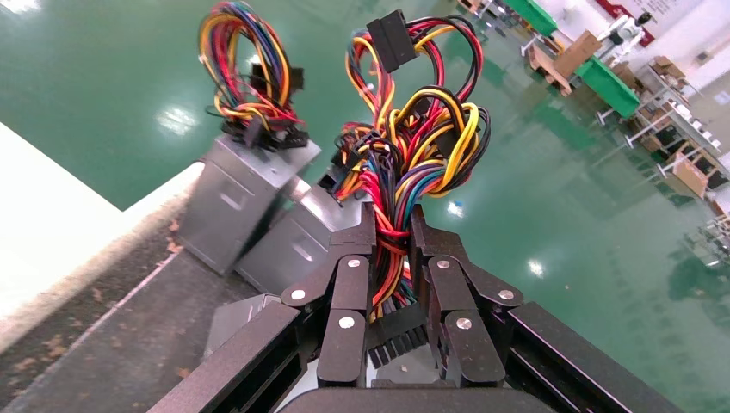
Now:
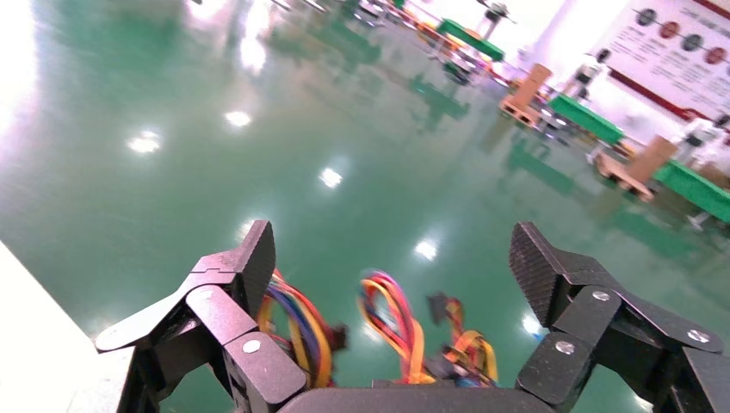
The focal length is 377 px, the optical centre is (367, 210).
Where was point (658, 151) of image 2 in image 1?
[584, 46]
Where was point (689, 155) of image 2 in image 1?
[609, 52]
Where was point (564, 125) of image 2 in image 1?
[503, 13]
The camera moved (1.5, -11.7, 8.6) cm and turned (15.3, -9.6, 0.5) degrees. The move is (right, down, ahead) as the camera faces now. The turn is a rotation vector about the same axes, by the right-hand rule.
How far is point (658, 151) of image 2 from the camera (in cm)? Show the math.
In image 1: (584, 46)
Lens distortion: small
Corrected for the turn = (584, 46) rotated by (-15.3, 9.6, -0.5) degrees = (654, 142)
Disparity in y = 142 − 151 = -9 px, too small to triangulate
Depth ≈ 390.8 cm
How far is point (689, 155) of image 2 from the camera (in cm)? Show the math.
In image 1: (609, 52)
Lens distortion: small
Corrected for the turn = (609, 52) rotated by (-15.3, 9.6, -0.5) degrees = (684, 146)
Disparity in y = 146 − 155 = -9 px, too small to triangulate
Depth ≈ 414.9 cm
